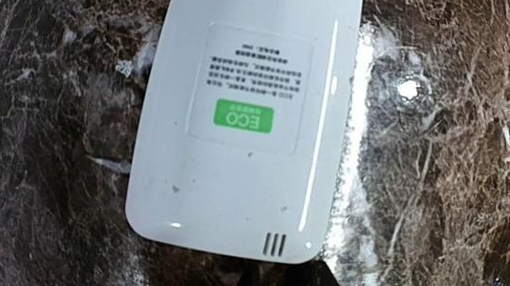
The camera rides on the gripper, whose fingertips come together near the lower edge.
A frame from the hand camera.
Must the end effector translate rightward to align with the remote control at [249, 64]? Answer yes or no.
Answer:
no
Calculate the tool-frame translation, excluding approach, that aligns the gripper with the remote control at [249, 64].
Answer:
left by 1.0cm; up by 6.2cm
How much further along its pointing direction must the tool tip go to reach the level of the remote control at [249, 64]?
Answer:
~1.8cm
